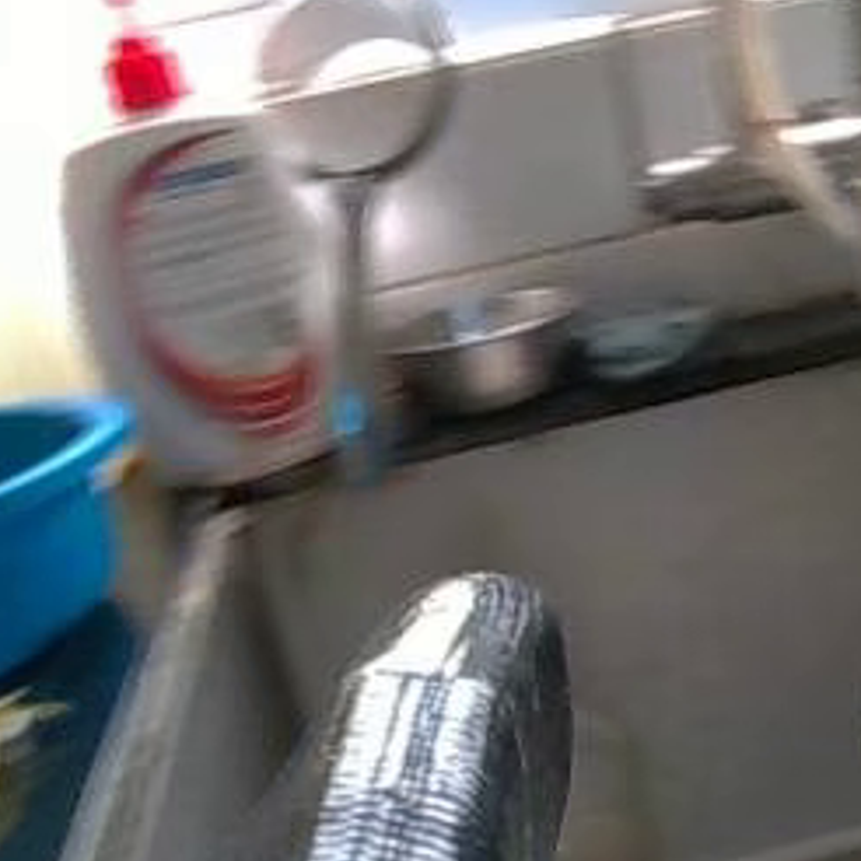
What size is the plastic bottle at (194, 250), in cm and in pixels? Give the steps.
Actual span ~ 16.0 cm
Edge pixels: (160, 43), (233, 482)
Span in pixels = sqrt((233 - 160)**2 + (482 - 43)**2) = 445 px
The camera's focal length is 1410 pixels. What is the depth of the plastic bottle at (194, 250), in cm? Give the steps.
Distance = focal length * actual span / span in pixels = 1410 * 16.0 / 445 = 50.7 cm
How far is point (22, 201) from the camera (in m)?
0.513
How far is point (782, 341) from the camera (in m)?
0.558
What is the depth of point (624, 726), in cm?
59.8
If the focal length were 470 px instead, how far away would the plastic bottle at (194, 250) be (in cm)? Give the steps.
Distance = focal length * actual span / span in pixels = 470 * 16.0 / 445 = 16.9 cm
